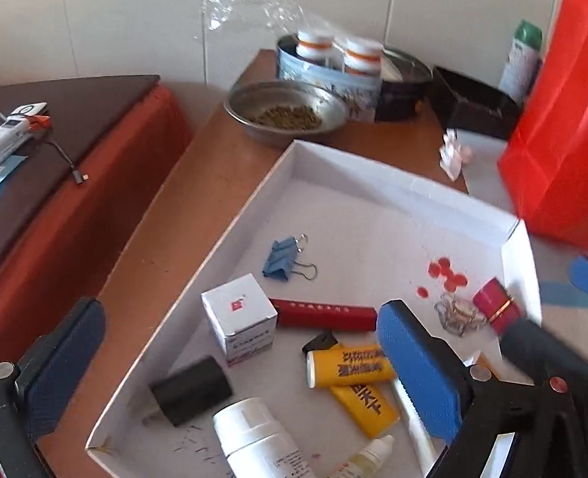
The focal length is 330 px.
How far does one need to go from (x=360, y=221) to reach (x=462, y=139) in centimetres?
25.3

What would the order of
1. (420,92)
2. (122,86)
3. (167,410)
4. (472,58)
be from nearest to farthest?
(167,410), (420,92), (472,58), (122,86)

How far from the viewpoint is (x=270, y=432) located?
14.4 cm

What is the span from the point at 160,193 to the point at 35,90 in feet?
2.386

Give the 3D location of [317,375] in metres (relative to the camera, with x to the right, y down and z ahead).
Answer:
(0.016, 0.078, 0.177)

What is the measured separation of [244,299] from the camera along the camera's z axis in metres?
0.176

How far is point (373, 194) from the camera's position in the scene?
315mm

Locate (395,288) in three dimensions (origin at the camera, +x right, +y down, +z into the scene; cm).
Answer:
(8.3, 4.1, 25.4)

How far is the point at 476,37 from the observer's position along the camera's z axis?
0.523m

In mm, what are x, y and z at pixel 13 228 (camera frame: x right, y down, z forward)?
(-365, -6, 315)

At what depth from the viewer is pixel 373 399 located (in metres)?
0.183

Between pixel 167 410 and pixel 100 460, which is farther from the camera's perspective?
pixel 167 410

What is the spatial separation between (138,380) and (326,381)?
4.16 inches

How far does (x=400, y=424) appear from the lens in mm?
183

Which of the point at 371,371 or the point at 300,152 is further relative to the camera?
the point at 300,152

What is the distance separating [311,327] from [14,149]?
0.585 meters

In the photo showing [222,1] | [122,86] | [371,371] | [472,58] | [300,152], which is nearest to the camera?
[371,371]

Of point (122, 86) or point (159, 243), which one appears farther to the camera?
point (122, 86)

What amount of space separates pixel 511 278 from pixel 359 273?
0.516ft

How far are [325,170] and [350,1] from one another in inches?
17.99

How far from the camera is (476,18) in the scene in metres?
0.492

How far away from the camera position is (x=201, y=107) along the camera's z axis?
738mm

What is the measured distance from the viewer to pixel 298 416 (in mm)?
181
